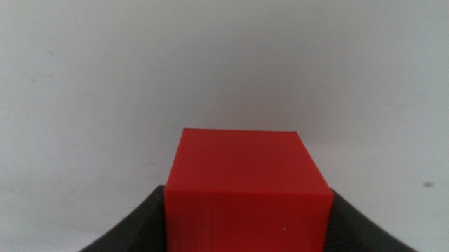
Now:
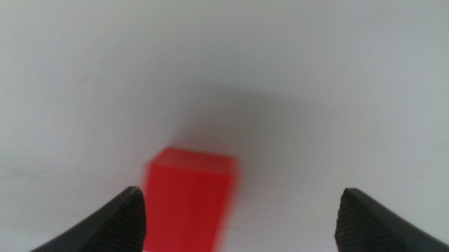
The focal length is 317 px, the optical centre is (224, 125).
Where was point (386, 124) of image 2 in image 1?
[418, 73]
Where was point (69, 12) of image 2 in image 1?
out of view
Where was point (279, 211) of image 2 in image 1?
hidden
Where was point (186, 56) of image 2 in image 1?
[151, 24]
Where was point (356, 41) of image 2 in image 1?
out of view
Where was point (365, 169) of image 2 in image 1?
[396, 133]
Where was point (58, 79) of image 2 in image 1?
[13, 76]
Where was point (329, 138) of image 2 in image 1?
[345, 100]
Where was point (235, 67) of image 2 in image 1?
[214, 29]
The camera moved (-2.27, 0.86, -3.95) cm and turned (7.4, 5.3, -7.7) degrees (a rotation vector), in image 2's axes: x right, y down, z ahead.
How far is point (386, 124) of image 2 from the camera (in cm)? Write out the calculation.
Match in image 1: (418, 73)
Lens distortion: small
Without the rotation = (418, 73) rotated by (-7.4, -5.3, 7.7) degrees = (381, 139)
Parallax in y = 139 - 124 = 15 px
Pixels from centre = 139 - 125 = 14 px
Depth = (focal length · move down - pixels from centre · move ahead) / parallax = (317 · 0.86 - 14 · (-3.95)) / 15 = (272.62 - (-55.3)) / 15 = 327.92 / 15 = 21.9 cm
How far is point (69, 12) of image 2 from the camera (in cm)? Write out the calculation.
Match in image 1: out of view, so can't triangulate
Depth by eye ≈ 20.4 cm
